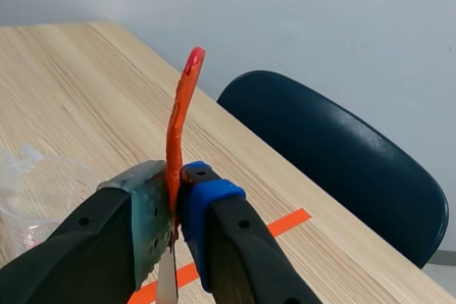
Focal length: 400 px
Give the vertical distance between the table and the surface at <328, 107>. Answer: 68 millimeters.
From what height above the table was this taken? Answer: 366 millimeters.
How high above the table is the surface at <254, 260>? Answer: 307 millimeters.
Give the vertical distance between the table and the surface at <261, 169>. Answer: 0 millimeters.
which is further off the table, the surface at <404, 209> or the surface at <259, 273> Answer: The surface at <259, 273>.
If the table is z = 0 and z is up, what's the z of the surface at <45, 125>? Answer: 0 millimeters.
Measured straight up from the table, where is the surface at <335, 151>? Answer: 29 millimeters.
